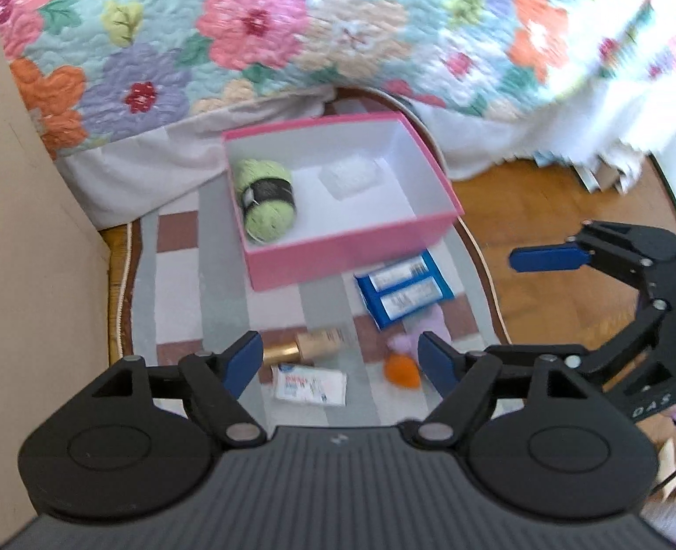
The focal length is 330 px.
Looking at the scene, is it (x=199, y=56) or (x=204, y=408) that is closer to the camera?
(x=204, y=408)

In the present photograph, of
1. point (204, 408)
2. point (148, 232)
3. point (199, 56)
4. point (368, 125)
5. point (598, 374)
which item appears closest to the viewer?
point (204, 408)

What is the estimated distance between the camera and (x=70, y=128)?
0.26 meters

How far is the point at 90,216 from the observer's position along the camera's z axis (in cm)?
37.0

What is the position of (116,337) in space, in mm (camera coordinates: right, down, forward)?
(-285, 84, 347)

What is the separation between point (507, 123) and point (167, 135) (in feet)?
1.73

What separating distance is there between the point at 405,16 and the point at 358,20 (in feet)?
0.19

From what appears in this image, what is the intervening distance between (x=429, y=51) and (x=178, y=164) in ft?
1.28

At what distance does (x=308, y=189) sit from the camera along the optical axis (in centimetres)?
49.1

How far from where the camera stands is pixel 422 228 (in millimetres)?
395

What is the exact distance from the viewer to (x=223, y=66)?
14.34 inches

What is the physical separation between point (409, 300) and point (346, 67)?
1.087ft

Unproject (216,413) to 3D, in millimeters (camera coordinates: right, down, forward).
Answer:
(-27, 31, 65)

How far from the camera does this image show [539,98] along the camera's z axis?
1.270 ft

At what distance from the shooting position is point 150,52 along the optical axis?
278 millimetres

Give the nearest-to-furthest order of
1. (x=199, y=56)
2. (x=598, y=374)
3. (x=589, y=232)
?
(x=598, y=374) < (x=589, y=232) < (x=199, y=56)

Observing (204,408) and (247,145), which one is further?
(247,145)

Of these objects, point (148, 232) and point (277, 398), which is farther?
point (148, 232)

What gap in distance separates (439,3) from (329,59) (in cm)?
16.7

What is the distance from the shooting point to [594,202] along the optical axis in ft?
2.21

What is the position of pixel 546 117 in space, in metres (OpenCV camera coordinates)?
(0.430, -0.318, 0.515)

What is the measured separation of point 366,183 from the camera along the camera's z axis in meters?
0.49

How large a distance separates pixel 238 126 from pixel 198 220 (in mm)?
156
